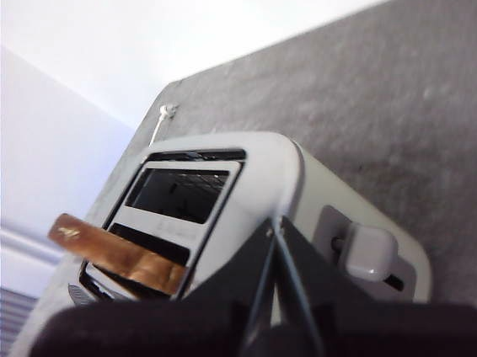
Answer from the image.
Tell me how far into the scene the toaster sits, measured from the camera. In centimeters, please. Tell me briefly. That's 20.8cm.
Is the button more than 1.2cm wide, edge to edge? Yes.
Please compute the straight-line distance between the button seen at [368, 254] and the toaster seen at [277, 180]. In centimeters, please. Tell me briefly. approx 6.2cm
